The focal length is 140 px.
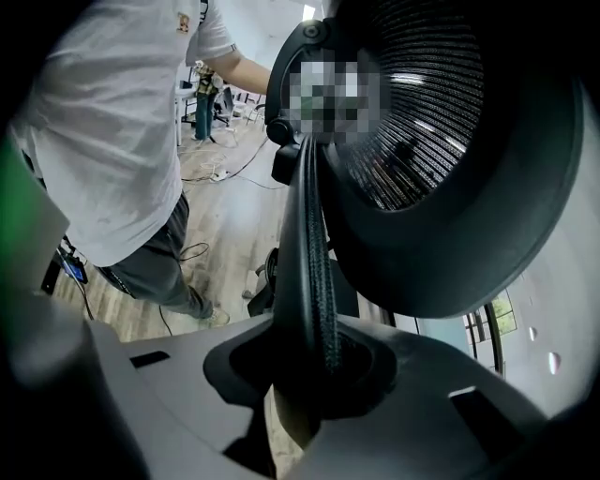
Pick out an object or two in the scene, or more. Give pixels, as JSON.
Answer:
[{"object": "dark-framed window", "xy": [489, 331]}]

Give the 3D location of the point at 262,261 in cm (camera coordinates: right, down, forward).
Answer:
(-35.9, 18.5, 125.5)

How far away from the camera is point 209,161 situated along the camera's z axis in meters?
1.64

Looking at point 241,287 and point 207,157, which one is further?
point 207,157

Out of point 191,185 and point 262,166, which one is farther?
point 262,166

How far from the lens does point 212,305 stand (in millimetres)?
888

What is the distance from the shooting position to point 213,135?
2037mm

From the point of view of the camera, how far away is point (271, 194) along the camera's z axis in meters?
1.78

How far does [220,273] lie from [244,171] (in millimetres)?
1478

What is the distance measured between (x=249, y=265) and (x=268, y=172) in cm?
153.7

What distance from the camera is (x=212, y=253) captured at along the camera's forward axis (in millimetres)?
1093

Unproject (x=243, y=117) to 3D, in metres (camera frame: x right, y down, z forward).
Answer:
(-1.542, -3.274, 2.887)

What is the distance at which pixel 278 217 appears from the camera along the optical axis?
5.290 ft

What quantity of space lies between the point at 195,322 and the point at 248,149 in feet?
8.56

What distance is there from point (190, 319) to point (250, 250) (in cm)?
74.4

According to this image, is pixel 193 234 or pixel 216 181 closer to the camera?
pixel 193 234

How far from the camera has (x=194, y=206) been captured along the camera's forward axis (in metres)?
1.23

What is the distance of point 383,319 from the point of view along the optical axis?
149.3 centimetres
